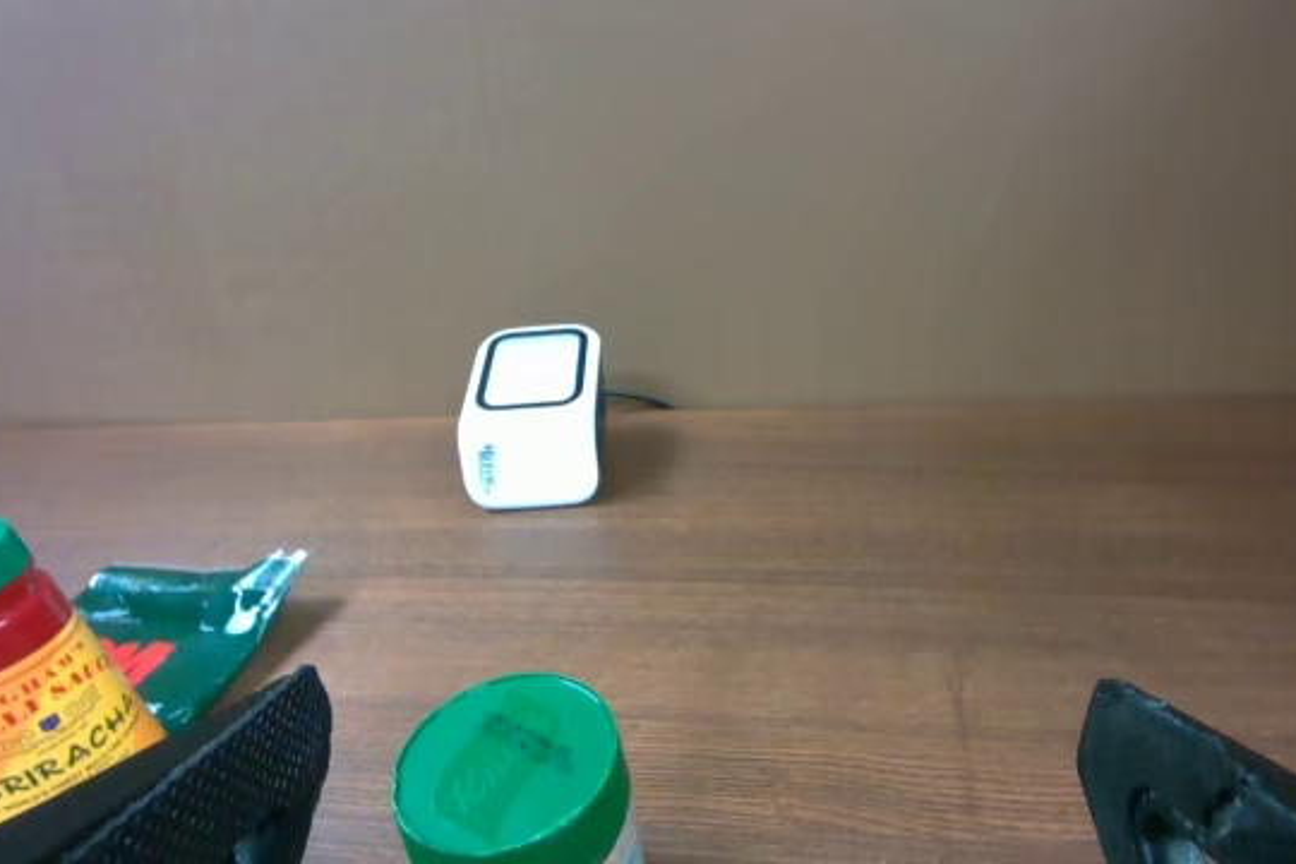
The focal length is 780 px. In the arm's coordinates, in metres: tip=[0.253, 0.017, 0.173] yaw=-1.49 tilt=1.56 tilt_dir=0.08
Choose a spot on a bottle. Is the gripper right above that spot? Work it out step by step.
Bottle: at (49, 718)
Where the gripper would land: below the picture
Offset right in the picture: about -0.199 m
Offset up in the picture: about 0.095 m
Picture right, in the arm's axes = (cos(yaw), sin(yaw)) = (cos(-1.49), sin(-1.49)) = (0.081, -0.997)
Picture up, in the arm's axes = (-sin(yaw), cos(yaw)) = (0.997, 0.081)
Move = offset right * picture right + offset up * picture up = -0.199 * (0.081, -0.997) + 0.095 * (0.997, 0.081) = (0.079, 0.206) m
Target = tip + move = (0.253, 0.017) + (0.079, 0.206) = (0.332, 0.223) m
Distance to move = sqrt(0.079^2 + 0.206^2) = 0.221 m
Lined up (within 0.02 m)? 0.221 >= 0.02, so no
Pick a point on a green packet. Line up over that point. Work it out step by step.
Green packet: at (176, 620)
Where the gripper would land: below the picture
Offset right in the picture: about -0.287 m
Offset up in the picture: about 0.245 m
Picture right, in the arm's axes = (cos(yaw), sin(yaw)) = (cos(-1.49), sin(-1.49)) = (0.081, -0.997)
Picture up, in the arm's axes = (-sin(yaw), cos(yaw)) = (0.997, 0.081)
Move = offset right * picture right + offset up * picture up = -0.287 * (0.081, -0.997) + 0.245 * (0.997, 0.081) = (0.221, 0.306) m
Target = tip + move = (0.253, 0.017) + (0.221, 0.306) = (0.474, 0.323) m
Distance to move = sqrt(0.221^2 + 0.306^2) = 0.377 m
Lined up to begin with (within 0.02 m)? 0.377 >= 0.02, so no
